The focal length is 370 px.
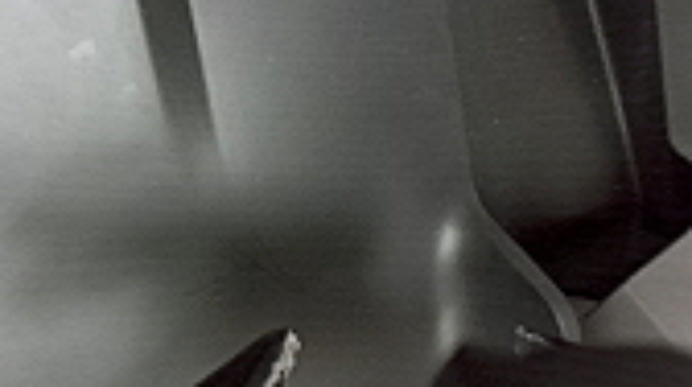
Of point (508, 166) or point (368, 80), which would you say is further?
point (508, 166)

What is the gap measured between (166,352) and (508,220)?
20.8 centimetres

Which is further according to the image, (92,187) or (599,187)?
(599,187)

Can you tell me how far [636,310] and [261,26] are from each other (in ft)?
0.619

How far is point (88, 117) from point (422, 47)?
146 mm

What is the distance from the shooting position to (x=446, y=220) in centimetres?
18.2

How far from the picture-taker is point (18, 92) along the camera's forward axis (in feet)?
0.375

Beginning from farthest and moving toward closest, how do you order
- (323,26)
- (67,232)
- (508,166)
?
(508,166) > (323,26) > (67,232)

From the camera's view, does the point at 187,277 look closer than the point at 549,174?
Yes

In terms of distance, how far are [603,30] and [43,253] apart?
37.7 centimetres

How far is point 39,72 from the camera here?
0.116m

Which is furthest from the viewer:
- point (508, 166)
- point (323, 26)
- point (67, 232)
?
point (508, 166)

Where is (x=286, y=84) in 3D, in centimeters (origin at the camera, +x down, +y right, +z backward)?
(-5.0, -2.3, -15.3)

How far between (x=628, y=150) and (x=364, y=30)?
0.244 meters

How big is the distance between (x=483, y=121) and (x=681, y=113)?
16.9 cm

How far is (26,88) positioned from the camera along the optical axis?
0.115 metres

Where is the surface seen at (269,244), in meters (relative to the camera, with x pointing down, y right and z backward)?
(0.017, -0.029, -0.152)

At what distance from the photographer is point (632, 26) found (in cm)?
27.7

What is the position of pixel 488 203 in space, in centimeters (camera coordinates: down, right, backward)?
(0.0, 9.3, -23.3)

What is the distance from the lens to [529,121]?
0.248 m

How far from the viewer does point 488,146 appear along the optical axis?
0.233m

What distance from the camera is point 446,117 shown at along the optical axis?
0.617ft

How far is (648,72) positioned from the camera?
0.900ft
